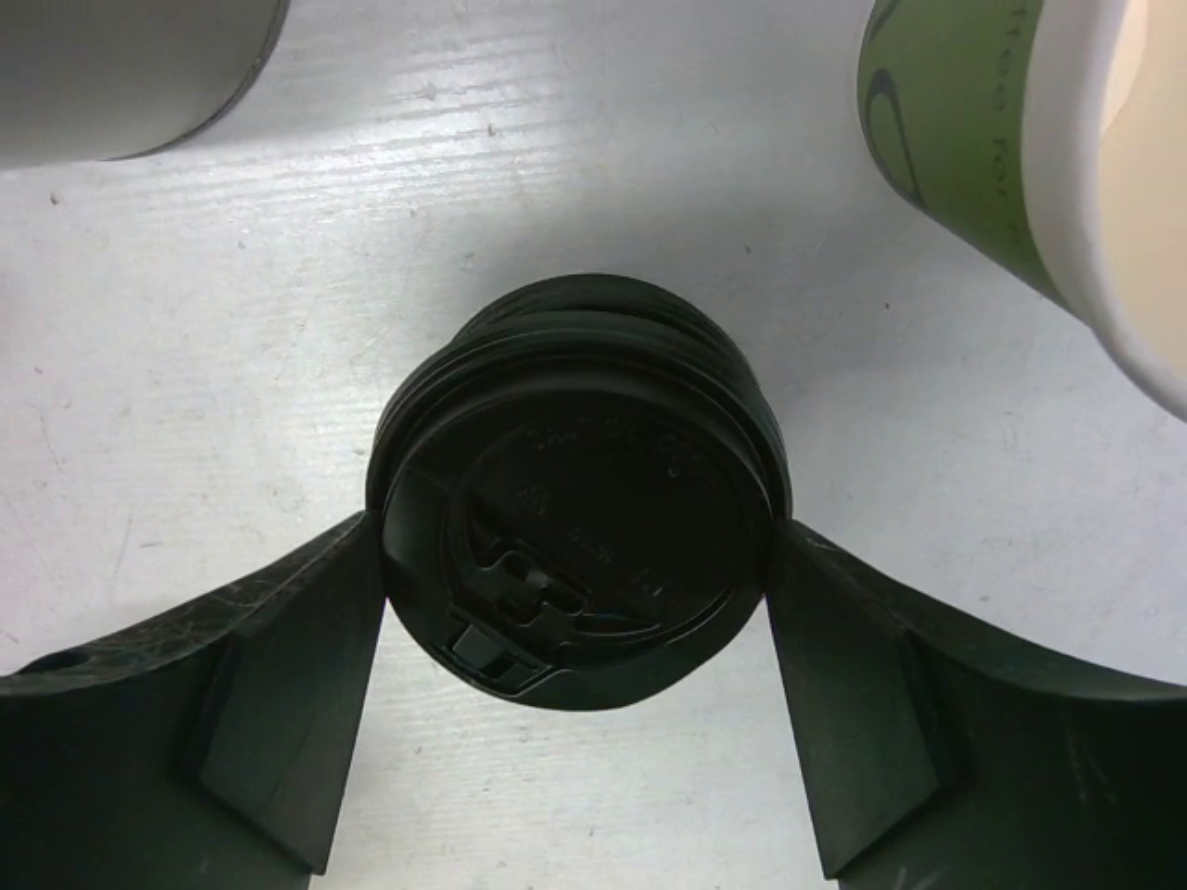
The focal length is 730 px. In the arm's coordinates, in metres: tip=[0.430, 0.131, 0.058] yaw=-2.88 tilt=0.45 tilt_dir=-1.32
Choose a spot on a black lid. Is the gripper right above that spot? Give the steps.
Black lid: pixel (579, 486)
Spot straight below the gripper: (575, 534)
Error right in the picture ~ 0.001 m
Error up in the picture ~ 0.016 m
Picture right, in the arm's axes = (cos(yaw), sin(yaw)) = (cos(-2.88), sin(-2.88)) = (-0.966, -0.259)
Picture up, in the arm's axes = (-sin(yaw), cos(yaw)) = (0.259, -0.966)
Move = error right * picture right + error up * picture up = 0.001 * (-0.966, -0.259) + 0.016 * (0.259, -0.966) = (0.003, -0.016) m
Goal = tip + move = (0.430, 0.131) + (0.003, -0.016) = (0.433, 0.115) m
Distance to move = sqrt(0.003**2 + (-0.016)**2) = 0.016 m
Lined up (within 0.02 m)? 0.016 < 0.02, so yes
